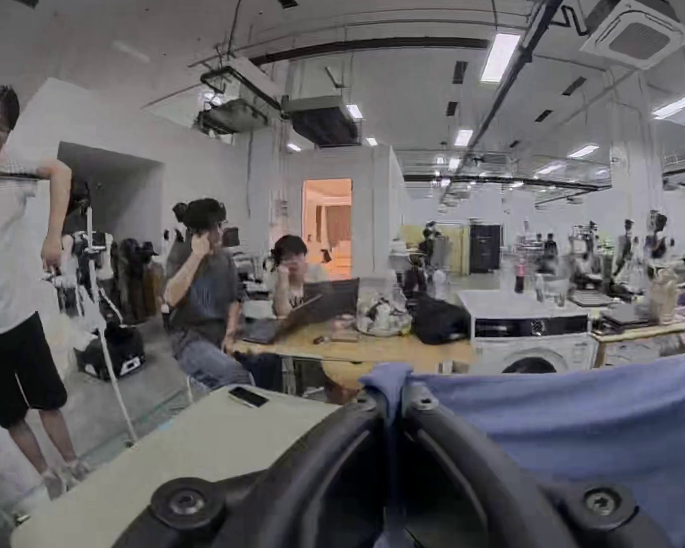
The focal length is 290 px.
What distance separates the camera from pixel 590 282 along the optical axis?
15.107ft

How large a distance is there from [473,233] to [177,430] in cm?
776.8

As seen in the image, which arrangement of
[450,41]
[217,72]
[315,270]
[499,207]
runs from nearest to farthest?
[315,270], [450,41], [217,72], [499,207]

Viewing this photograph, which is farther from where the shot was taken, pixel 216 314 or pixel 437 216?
pixel 437 216

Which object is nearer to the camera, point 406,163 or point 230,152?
point 230,152

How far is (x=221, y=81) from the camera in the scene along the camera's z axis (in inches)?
164.42

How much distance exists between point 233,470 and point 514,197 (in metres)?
8.59

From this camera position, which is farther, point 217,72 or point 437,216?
point 437,216

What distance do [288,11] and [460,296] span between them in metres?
5.62

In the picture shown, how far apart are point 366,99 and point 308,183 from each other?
3.32 meters

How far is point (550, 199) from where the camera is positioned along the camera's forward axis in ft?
21.89

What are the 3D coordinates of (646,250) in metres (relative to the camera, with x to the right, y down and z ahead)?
(4.275, -0.268, 2.536)

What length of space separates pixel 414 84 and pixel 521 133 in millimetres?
3755

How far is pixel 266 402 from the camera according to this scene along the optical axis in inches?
40.60

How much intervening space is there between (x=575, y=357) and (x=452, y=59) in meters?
6.65

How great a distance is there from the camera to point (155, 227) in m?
4.04

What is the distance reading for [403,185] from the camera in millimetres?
7506

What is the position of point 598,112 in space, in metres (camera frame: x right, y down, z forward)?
(5.837, -3.776, 4.165)

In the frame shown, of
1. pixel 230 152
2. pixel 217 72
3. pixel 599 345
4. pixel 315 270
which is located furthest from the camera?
pixel 230 152

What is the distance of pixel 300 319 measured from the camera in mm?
1307

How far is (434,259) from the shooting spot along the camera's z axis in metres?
5.71

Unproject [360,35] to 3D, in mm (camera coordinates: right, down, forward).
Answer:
(145, -4461, 4236)

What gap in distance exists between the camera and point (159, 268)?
399.3 cm
